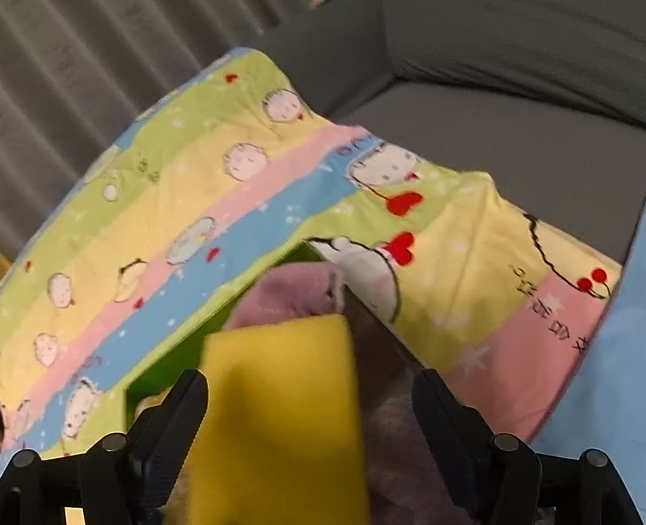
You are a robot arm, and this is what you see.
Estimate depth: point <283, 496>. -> 100 mm.
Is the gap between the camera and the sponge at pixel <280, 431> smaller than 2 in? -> No.
